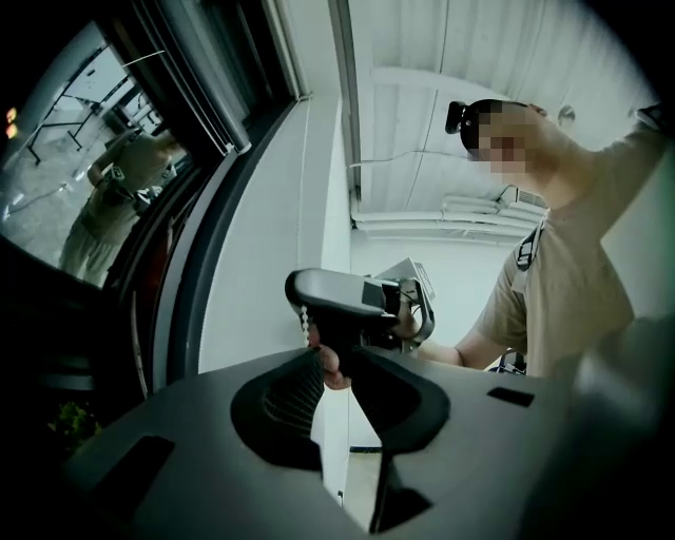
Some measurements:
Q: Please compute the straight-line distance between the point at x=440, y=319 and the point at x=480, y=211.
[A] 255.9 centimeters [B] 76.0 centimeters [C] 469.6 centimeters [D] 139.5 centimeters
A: D
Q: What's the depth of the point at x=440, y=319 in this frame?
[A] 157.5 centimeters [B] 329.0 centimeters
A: A
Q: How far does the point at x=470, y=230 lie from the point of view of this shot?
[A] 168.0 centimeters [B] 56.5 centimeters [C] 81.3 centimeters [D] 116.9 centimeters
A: A
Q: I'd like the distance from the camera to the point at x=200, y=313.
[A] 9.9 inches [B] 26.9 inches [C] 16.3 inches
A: A
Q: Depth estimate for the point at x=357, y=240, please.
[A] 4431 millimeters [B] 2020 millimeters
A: B
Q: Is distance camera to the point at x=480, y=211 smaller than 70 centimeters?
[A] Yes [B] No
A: B
